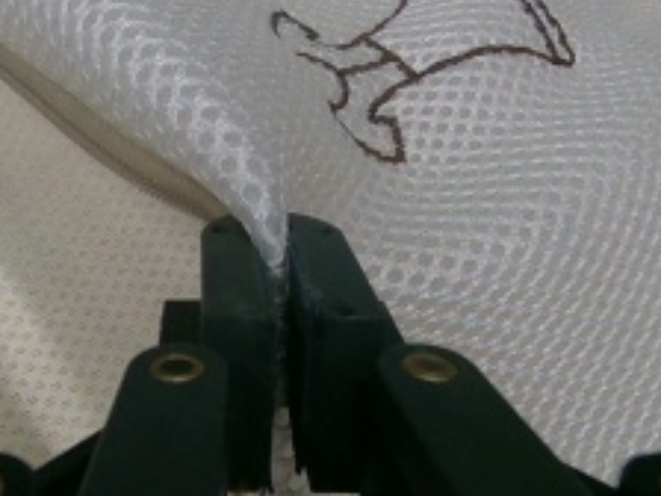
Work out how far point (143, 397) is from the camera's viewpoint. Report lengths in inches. Close to 2.6 inches.
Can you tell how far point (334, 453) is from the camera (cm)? Approximately 8.2 centimetres.
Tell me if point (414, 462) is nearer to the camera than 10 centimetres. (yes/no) Yes
